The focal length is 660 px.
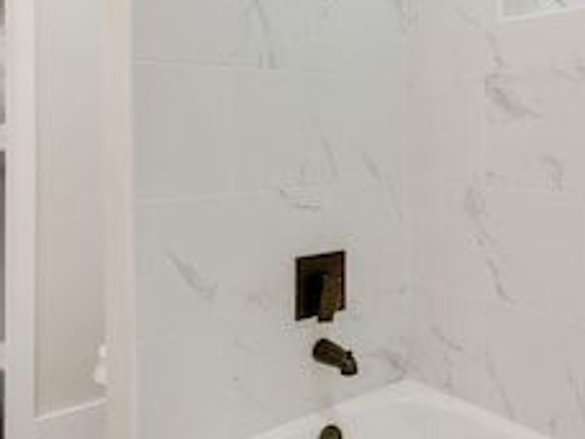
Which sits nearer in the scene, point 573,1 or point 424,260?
point 573,1

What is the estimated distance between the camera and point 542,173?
1504 mm

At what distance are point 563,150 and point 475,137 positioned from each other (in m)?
0.27

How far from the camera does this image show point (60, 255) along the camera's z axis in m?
2.43

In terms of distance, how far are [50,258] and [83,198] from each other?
0.23 m

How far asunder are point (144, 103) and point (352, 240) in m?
0.68

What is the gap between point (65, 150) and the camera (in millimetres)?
2392

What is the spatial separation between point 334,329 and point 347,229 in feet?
0.87

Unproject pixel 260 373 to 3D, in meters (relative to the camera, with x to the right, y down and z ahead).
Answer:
(-0.06, 0.36, 1.68)

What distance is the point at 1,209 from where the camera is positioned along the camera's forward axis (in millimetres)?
2390

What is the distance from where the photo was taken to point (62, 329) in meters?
2.47

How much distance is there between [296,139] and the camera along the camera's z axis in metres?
1.66

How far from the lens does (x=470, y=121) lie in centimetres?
167

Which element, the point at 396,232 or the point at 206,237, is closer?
the point at 206,237

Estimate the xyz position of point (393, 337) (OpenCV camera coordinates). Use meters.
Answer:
(0.31, 0.32, 1.93)

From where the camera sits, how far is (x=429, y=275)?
1.88 meters

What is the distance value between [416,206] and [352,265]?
26cm

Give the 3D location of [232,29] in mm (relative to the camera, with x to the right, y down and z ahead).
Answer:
(-134, -455, 1519)

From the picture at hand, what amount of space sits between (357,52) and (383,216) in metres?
0.47

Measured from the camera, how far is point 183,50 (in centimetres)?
146
